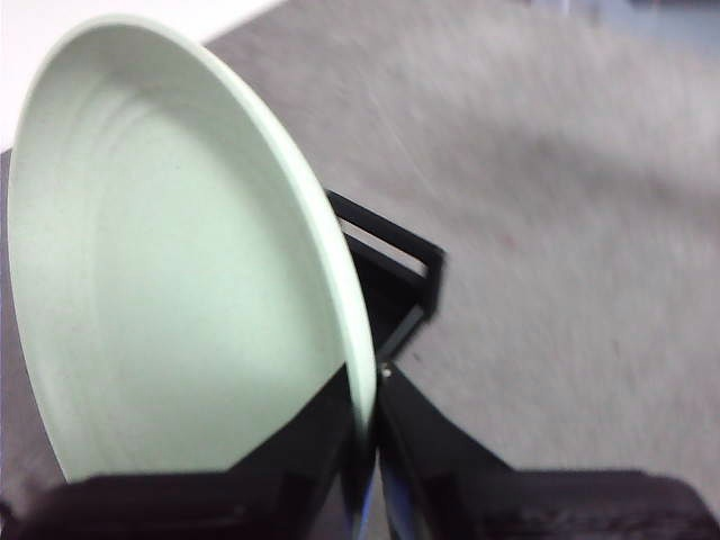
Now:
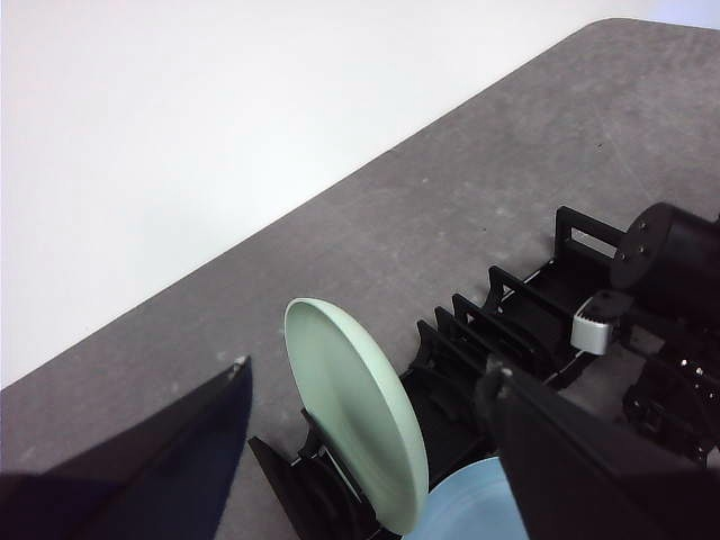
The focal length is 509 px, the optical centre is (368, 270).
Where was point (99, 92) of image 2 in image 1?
out of view
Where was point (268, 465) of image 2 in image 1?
out of view
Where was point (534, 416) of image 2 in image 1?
on the gripper
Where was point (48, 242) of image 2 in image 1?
out of view
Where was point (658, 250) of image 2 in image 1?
moved
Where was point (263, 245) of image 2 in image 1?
out of view
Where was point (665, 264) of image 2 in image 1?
moved
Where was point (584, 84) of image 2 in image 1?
[346, 34]
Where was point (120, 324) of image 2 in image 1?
out of view
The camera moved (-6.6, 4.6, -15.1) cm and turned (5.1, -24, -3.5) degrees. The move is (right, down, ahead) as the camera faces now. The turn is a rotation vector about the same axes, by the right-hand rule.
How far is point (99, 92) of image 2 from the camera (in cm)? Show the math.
Same point in image 1: out of view, so can't triangulate
Depth ≈ 63.3 cm
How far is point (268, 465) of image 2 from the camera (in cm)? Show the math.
Same point in image 1: out of view, so can't triangulate
Depth ≈ 44.5 cm
